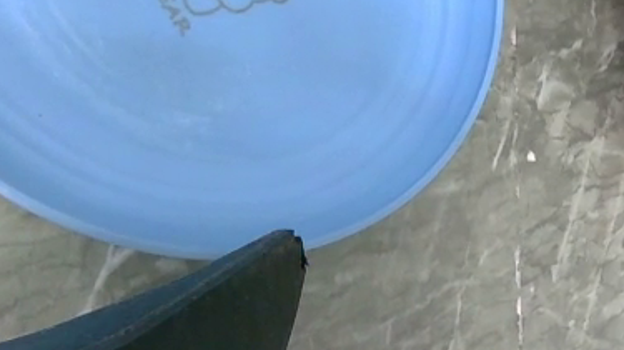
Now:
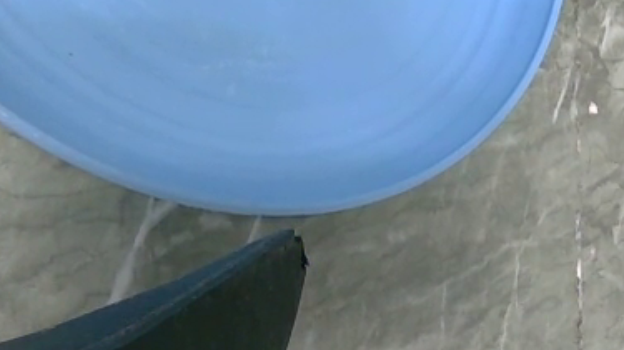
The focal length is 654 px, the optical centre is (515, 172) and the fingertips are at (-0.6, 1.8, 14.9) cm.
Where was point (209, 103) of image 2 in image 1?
[167, 157]
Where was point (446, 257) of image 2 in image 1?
[391, 296]
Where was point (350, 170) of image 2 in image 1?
[298, 217]
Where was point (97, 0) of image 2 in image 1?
[65, 67]
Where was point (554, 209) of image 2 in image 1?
[495, 250]
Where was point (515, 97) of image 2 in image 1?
[455, 144]
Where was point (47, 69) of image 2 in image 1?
[17, 129]
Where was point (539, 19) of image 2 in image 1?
[476, 77]
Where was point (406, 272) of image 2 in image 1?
[353, 311]
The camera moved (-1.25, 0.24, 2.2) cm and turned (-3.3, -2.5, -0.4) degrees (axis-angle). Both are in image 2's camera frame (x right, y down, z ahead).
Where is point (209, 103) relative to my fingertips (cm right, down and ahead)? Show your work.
Match in image 1: (167, 157)
Lens distortion: small
Corrected for the turn = (167, 157) rotated by (3.3, 2.5, 0.4) degrees = (202, 118)
Shift in y = 118 - 103 = 15 px
Pixels from centre = 118 - 172 = -54 px
Depth = (focal length · move down - pixels from centre · move ahead) / shift = (654 · 0.24 - (-54) · 2.2) / 15 = (156.96 - (-118.8)) / 15 = 275.76 / 15 = 18.4 cm
Right of the camera = (x - centre x) · depth / focal length = (209 - 515) · 18.4 / 654 = -8.6 cm
Down from the camera = (y - centre y) · depth / focal length = (103 - 172) · 18.4 / 654 = -1.9 cm
Offset = (right, down, depth) - fingertips = (-8.6, -1.9, 18.4) - (-0.6, 1.8, 14.9) = (-8.0, -3.7, 3.5) cm
Would closing now pinch that exact spot? no
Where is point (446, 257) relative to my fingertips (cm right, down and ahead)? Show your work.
Match in image 1: (391, 296)
Lens distortion: small
Corrected for the turn = (391, 296) rotated by (3.3, 2.5, 0.4) degrees = (421, 256)
Shift in x = 421 - 446 = -25 px
Pixels from centre = 421 - 515 = -94 px
Depth = (focal length · move right - pixels from centre · move ahead) / shift = (654 · (-1.25) - (-94) · 2.2) / (-25) = (-817.5 - (-206.8)) / (-25) = -610.7 / (-25) = 24.4 cm
Right of the camera = (x - centre x) · depth / focal length = (446 - 515) · 24.4 / 654 = -2.6 cm
Down from the camera = (y - centre y) · depth / focal length = (257 - 172) · 24.4 / 654 = 3.2 cm
Offset = (right, down, depth) - fingertips = (-2.6, 3.2, 24.4) - (-0.6, 1.8, 14.9) = (-2.0, 1.4, 9.5) cm
Would closing now pinch that exact spot? no
